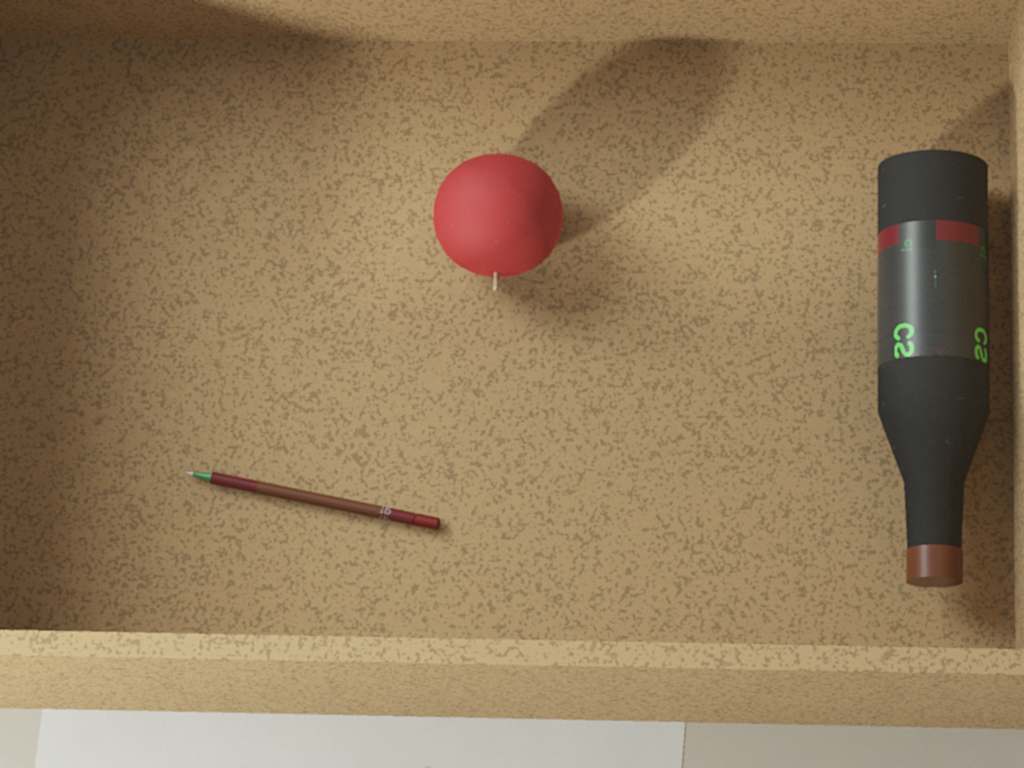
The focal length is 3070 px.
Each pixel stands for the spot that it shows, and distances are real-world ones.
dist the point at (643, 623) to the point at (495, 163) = 26 centimetres.
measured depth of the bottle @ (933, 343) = 163 centimetres.
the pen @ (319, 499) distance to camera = 168 centimetres.
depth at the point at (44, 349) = 172 centimetres.
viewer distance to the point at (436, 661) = 149 centimetres.
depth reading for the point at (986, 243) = 166 centimetres.
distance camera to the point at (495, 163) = 166 centimetres.
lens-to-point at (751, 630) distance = 165 centimetres.
